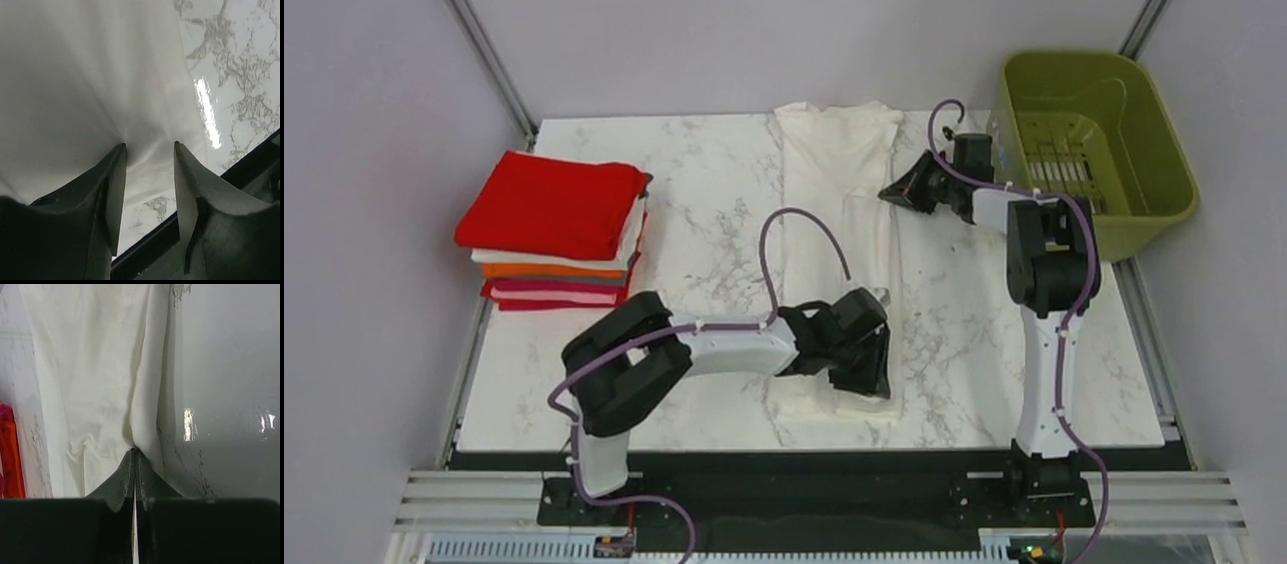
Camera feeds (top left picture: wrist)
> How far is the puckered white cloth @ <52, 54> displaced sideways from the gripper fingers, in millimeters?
40 mm left
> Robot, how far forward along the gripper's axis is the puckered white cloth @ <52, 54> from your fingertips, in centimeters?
1.1 cm
